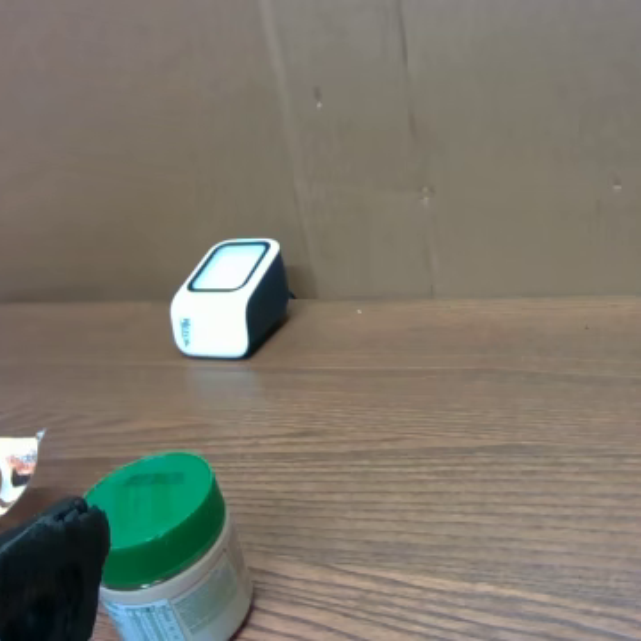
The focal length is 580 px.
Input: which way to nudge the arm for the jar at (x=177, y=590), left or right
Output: left
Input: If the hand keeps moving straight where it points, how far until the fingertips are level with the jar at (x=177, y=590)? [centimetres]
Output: about 11.3 centimetres
